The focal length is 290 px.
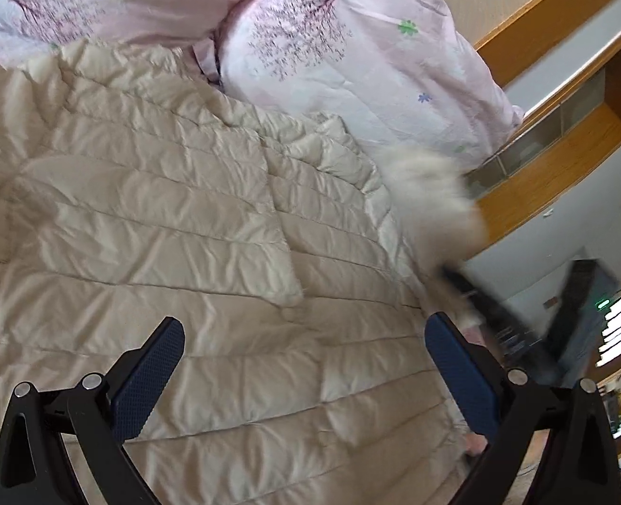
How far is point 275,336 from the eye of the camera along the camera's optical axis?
0.177 m

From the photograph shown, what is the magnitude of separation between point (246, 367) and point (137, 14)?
1.057ft

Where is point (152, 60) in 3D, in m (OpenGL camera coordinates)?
(-0.145, 0.174, -0.196)

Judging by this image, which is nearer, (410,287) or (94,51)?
(94,51)

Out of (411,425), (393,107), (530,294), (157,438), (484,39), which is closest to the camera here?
(157,438)

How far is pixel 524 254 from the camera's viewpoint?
1.923m

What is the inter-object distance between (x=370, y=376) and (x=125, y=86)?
0.315 m

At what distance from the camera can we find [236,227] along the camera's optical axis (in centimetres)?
20.8

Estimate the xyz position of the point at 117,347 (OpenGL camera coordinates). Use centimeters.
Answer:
(-9.2, -4.7, -11.3)

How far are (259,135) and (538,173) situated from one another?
5.744 ft

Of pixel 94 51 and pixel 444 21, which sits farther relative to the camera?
pixel 444 21

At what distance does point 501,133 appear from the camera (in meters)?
0.426

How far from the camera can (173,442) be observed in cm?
10.5

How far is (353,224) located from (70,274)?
29.4 centimetres

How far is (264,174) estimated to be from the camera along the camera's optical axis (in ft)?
0.849

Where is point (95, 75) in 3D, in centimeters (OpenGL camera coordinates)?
(-17.6, 14.1, -15.6)

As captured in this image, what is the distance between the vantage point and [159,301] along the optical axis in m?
0.141

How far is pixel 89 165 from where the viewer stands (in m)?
0.141

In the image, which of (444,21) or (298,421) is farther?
(444,21)

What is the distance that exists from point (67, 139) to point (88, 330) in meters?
0.127

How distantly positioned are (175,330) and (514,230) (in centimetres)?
184.7

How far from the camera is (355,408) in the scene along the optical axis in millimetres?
190

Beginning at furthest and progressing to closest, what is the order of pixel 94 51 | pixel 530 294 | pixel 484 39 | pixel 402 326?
pixel 530 294
pixel 484 39
pixel 402 326
pixel 94 51
